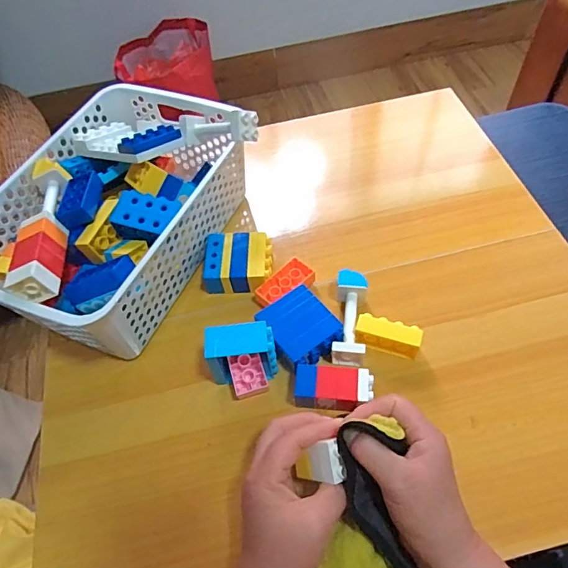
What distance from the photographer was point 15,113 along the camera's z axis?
1.123 metres

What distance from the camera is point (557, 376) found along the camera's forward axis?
45.9 centimetres

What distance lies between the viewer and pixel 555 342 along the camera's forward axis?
47.7 centimetres

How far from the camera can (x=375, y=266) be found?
545 millimetres

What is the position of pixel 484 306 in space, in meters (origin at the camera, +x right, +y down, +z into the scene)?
(0.215, 0.024, 0.505)

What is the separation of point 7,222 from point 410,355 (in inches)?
17.93

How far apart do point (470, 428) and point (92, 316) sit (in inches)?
14.01

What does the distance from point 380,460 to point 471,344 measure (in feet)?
0.652

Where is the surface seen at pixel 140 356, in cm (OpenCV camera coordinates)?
(-15.3, 7.7, 50.2)

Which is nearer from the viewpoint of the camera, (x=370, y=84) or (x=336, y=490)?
(x=336, y=490)

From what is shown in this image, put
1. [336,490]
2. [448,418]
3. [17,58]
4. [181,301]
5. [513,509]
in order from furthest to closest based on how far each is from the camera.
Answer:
[17,58] > [181,301] > [448,418] > [513,509] > [336,490]

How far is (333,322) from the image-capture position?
472 mm

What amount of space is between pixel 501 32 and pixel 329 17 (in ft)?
2.001

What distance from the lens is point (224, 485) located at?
422 millimetres

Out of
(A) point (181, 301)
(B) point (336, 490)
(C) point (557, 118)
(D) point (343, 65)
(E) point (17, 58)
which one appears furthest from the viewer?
(D) point (343, 65)

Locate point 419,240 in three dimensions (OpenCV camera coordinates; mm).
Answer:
(160, -52, 557)

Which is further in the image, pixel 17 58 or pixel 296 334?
pixel 17 58

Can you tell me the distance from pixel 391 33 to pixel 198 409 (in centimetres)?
157.3

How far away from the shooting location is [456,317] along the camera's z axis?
19.69 inches

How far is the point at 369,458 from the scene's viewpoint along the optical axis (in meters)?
0.340

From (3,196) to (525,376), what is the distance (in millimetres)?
574

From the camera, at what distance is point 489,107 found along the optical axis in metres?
1.498

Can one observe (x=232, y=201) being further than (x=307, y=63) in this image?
No
